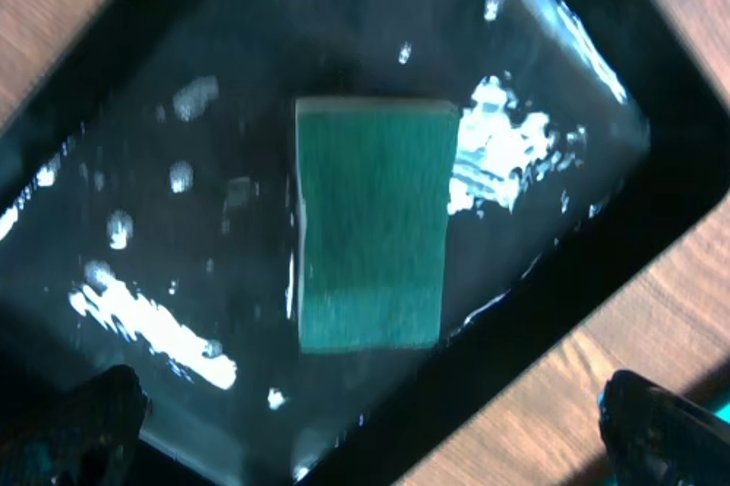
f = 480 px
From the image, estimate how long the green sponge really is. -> 9.3 centimeters
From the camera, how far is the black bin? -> 18.7 centimeters
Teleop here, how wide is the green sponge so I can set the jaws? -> 5.3 centimeters
